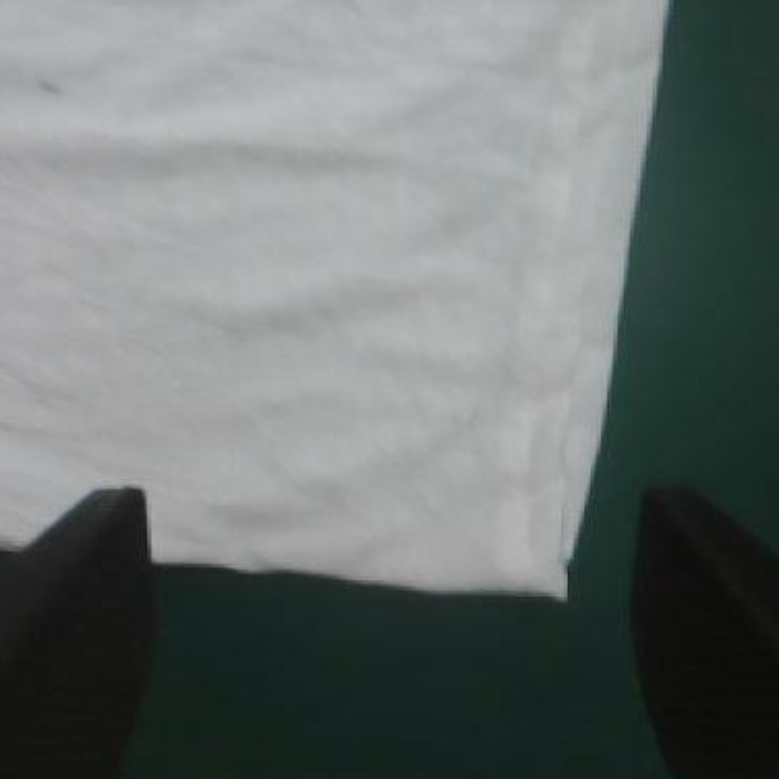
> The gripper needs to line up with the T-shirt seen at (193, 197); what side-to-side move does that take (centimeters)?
Roughly 5.5 centimeters left for the T-shirt seen at (193, 197).
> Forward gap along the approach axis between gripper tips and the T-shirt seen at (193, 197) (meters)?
Looks like 0.177 meters.
